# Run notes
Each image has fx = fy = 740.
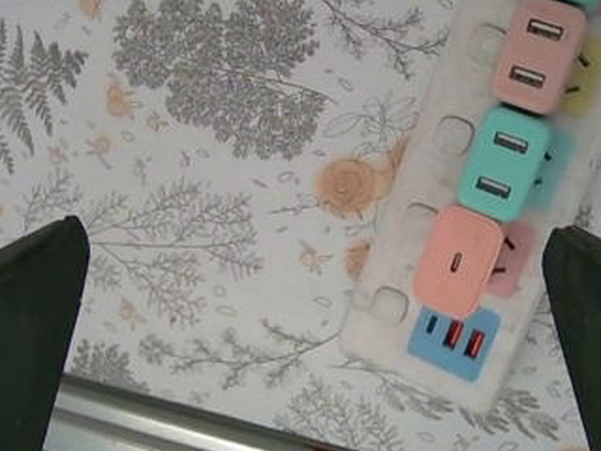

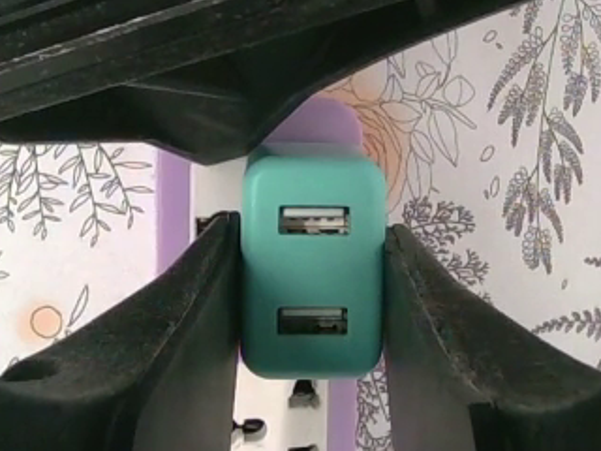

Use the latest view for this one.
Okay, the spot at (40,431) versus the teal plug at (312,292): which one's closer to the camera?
Closer: the spot at (40,431)
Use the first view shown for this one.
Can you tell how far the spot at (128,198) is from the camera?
0.422 m or so.
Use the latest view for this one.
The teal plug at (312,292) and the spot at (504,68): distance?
My estimate is 0.118 m.
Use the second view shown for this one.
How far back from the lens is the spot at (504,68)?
Somewhere near 0.215 m.
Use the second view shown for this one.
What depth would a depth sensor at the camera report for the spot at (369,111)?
I'd estimate 0.209 m.
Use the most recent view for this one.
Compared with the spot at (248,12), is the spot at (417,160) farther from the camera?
yes
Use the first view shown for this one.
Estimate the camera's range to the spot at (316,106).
The spot at (316,106) sits about 0.373 m away.
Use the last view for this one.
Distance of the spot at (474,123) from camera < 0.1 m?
no
